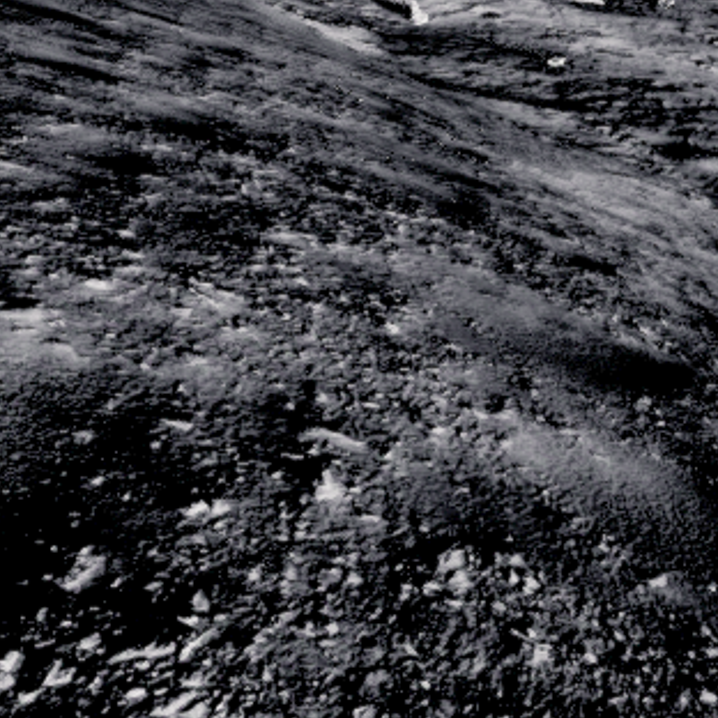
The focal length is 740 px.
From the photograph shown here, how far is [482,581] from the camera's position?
176 centimetres

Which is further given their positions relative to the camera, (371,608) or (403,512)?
(403,512)

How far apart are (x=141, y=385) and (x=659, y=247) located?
8784 millimetres

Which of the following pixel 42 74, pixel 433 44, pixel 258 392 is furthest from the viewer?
pixel 433 44

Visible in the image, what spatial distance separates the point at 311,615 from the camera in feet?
4.63

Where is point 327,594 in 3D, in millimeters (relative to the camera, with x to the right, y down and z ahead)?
(-69, 491, 1485)

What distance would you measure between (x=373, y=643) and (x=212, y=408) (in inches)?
31.3

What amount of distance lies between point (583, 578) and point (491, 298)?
232 centimetres

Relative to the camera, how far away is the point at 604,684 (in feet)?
5.29

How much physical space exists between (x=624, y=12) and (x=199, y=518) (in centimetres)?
4084

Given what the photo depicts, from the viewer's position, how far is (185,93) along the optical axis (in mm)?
5898

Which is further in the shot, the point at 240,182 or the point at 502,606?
the point at 240,182

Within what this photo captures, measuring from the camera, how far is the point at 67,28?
20.6 ft

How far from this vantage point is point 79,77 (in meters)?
4.93

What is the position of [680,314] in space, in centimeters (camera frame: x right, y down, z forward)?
(228, -28, 581)

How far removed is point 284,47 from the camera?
1117 centimetres

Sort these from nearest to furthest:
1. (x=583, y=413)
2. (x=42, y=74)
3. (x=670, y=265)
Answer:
(x=583, y=413) < (x=42, y=74) < (x=670, y=265)

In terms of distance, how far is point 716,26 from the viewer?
39.1 meters

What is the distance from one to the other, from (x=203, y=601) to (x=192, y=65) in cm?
662

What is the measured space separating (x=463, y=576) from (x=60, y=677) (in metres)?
0.99

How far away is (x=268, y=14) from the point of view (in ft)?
50.4

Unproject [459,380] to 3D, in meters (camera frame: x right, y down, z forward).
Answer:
(0.36, 0.10, 2.85)

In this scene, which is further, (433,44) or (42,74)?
(433,44)
